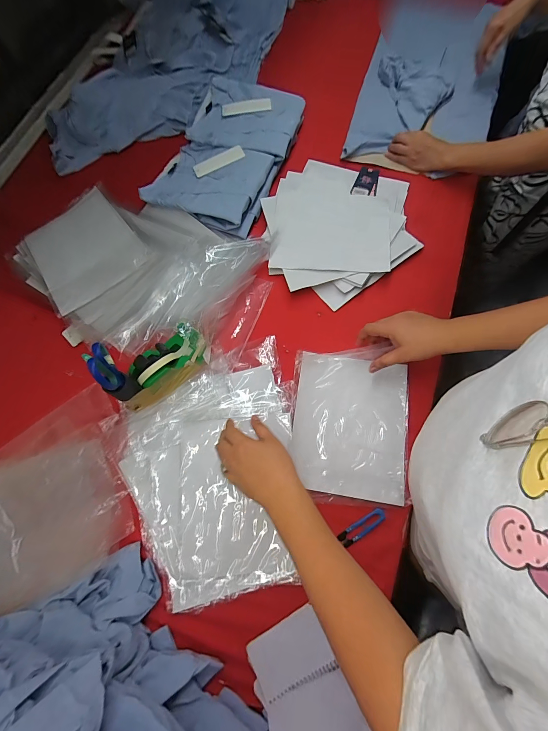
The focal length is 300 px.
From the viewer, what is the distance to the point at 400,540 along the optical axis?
500 mm

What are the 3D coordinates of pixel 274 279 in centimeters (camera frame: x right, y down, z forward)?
(0.1, -19.2, 67.4)

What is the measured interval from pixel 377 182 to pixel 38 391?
97.9 cm

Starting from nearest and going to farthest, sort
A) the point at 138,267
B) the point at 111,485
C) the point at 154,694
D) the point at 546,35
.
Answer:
1. the point at 154,694
2. the point at 111,485
3. the point at 138,267
4. the point at 546,35

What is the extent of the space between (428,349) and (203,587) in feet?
1.756

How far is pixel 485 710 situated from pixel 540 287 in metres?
1.514

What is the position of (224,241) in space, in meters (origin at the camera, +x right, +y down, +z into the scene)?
(-0.108, -0.271, 0.659)

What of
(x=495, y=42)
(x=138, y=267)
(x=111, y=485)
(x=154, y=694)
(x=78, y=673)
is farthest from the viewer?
(x=495, y=42)

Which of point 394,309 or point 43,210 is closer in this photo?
point 394,309

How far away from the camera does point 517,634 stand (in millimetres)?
179

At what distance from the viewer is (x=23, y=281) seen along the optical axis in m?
0.684

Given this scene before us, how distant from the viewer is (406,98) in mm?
778

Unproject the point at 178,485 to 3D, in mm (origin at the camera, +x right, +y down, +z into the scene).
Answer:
(-174, 218, 550)

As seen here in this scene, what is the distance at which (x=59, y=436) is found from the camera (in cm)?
58.2

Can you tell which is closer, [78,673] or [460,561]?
[460,561]

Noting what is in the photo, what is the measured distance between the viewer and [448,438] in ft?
1.149

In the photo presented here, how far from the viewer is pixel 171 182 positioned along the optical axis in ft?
2.326

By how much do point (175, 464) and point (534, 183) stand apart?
3.514ft

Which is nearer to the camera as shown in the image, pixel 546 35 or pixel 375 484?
pixel 375 484

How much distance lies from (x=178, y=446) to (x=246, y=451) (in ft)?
0.698

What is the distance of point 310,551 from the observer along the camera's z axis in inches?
13.20

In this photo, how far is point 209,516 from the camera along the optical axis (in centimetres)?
52.9

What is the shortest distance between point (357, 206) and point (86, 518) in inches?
33.02
